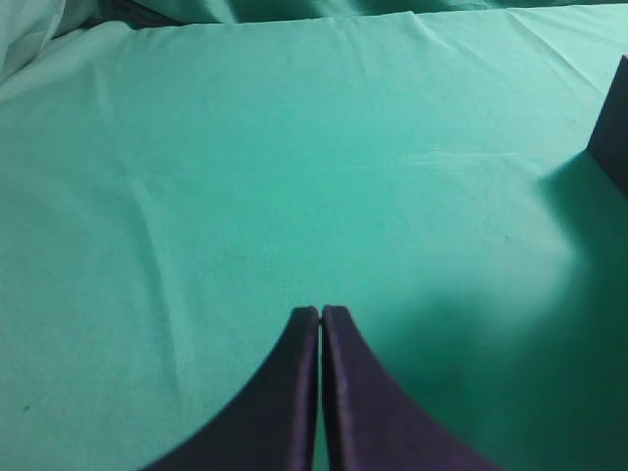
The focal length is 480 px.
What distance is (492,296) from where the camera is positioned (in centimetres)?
28.1

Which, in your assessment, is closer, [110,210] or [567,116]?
[110,210]

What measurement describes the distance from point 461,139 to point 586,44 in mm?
231

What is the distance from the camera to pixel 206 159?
38.8 centimetres

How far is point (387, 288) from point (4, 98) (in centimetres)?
39.2

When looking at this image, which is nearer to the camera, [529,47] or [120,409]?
[120,409]

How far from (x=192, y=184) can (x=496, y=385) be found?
0.246 meters

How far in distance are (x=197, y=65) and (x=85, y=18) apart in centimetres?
17.1

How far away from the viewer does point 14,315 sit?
0.948 ft

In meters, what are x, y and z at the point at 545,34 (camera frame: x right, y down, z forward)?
(0.245, -0.196, 0.518)

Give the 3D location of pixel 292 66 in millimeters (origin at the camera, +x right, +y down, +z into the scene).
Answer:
(-21, -153, 484)

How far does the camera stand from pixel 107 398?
0.826 ft

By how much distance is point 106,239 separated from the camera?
329 mm

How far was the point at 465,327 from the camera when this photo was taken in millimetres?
267

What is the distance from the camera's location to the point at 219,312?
283 millimetres

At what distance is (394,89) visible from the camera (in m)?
0.446

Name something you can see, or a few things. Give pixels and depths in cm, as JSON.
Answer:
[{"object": "cube", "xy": [613, 129], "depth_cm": 34.0}]

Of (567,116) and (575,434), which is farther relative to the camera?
(567,116)
